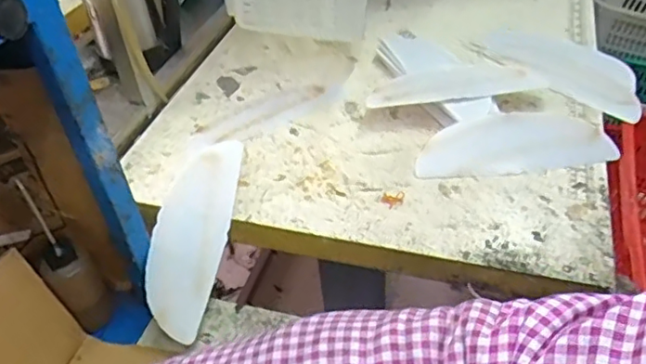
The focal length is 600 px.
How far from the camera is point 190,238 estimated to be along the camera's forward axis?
23.47 inches

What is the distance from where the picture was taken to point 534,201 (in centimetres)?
61.1

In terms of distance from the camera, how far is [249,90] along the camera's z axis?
0.799 m

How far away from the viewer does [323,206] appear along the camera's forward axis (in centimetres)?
61.9

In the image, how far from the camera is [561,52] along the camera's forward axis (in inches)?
30.76

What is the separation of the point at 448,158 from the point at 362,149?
9.9cm

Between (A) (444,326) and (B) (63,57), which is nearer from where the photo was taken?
(A) (444,326)

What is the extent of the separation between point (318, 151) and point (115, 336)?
29.4cm

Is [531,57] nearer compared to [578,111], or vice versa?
[578,111]

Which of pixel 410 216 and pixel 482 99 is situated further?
pixel 482 99

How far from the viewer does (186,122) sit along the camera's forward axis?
0.750 meters

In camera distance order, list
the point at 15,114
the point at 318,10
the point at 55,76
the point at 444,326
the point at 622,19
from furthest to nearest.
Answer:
the point at 622,19
the point at 318,10
the point at 15,114
the point at 55,76
the point at 444,326

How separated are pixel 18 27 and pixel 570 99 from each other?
61.3cm

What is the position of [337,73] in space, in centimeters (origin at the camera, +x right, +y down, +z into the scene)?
(2.0, -14.8, 81.3)

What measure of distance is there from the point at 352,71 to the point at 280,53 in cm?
12.2

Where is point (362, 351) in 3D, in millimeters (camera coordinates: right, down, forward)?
(22, 93, 326)

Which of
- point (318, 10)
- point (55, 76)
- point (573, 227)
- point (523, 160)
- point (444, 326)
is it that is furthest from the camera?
point (318, 10)

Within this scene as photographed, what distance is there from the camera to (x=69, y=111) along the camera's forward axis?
1.511 feet

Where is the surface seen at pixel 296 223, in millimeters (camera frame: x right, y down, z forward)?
(-27, 42, 603)

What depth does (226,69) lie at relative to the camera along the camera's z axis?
844 millimetres

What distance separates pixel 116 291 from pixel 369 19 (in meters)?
0.537

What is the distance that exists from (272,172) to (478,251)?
9.57 inches

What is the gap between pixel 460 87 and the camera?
28.60 inches
